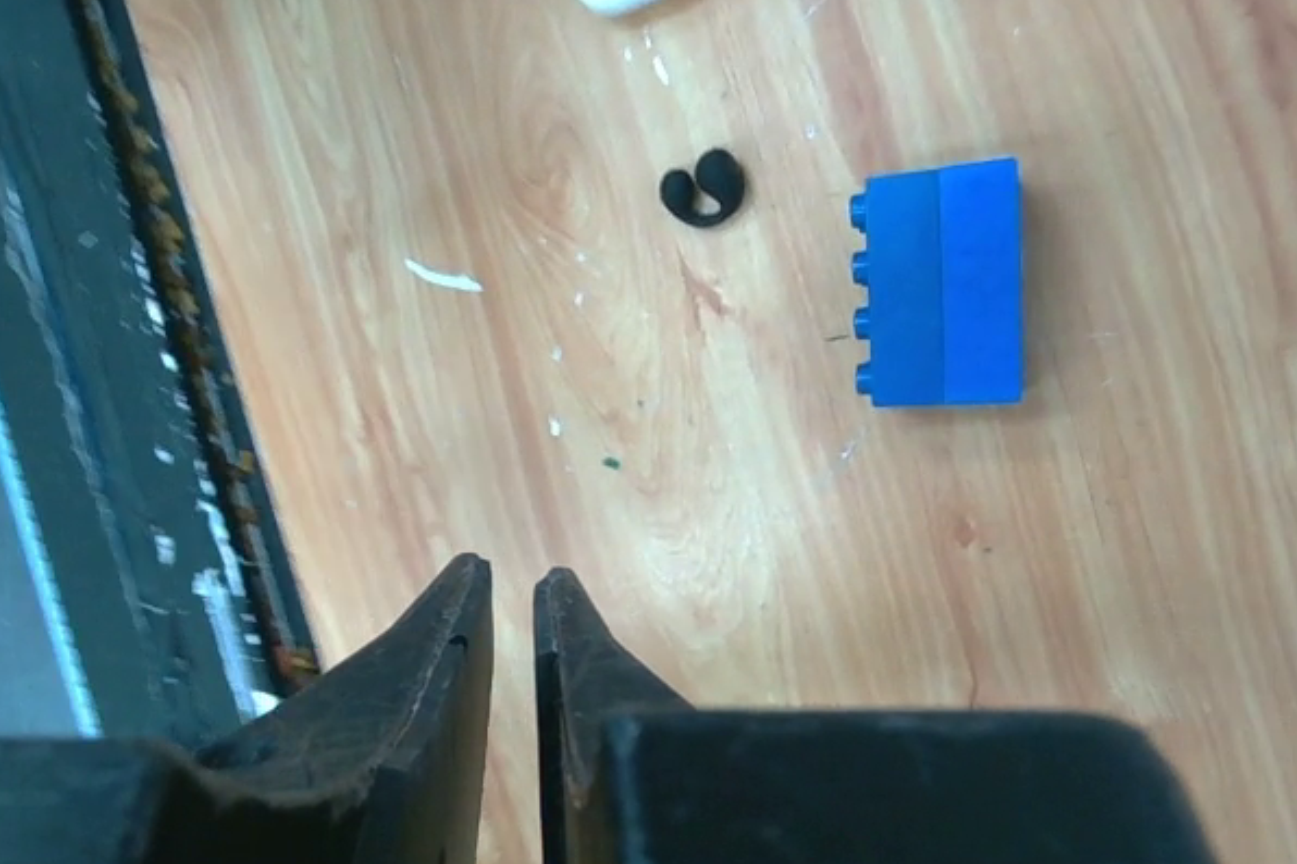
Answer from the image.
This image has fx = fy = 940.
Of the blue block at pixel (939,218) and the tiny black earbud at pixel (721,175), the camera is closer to the blue block.
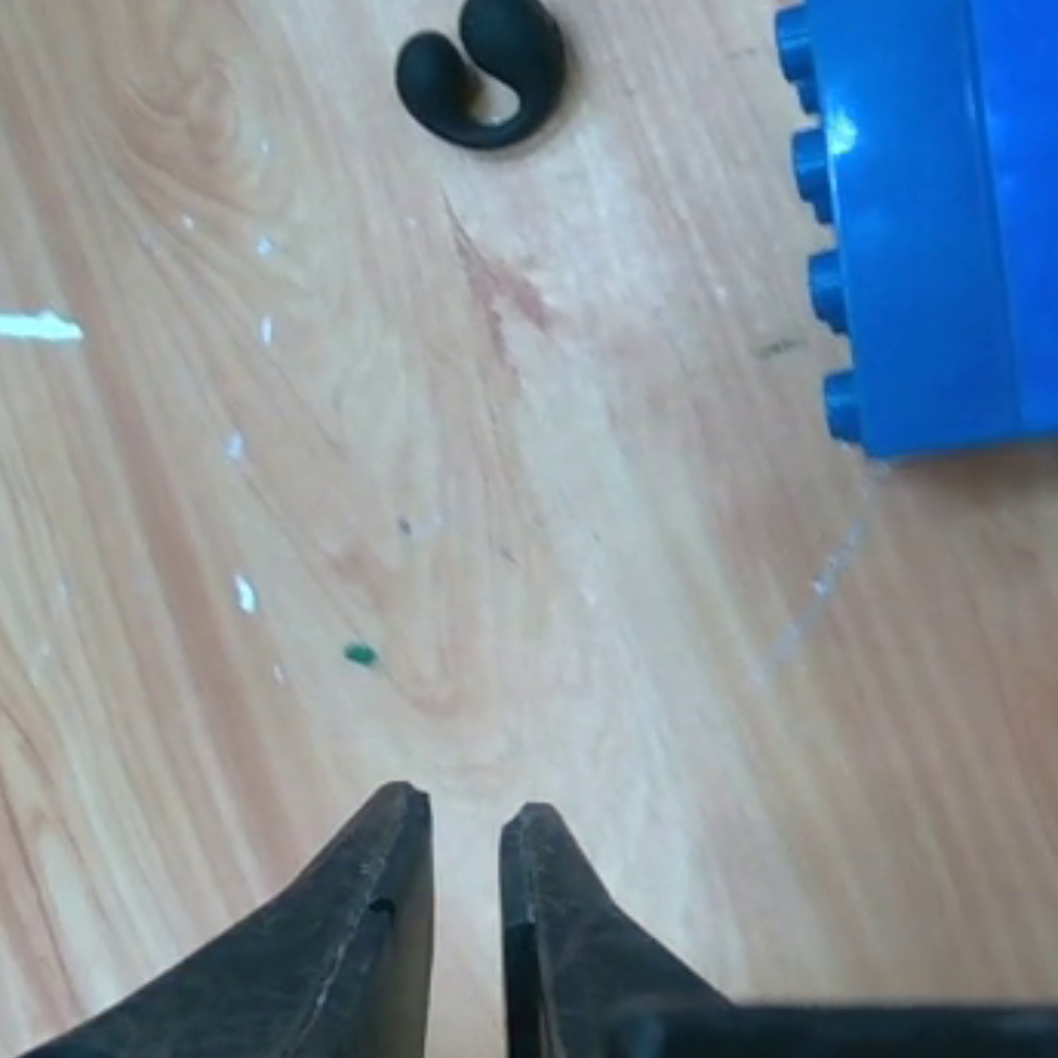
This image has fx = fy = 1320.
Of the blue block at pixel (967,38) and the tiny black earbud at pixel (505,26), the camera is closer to the blue block.
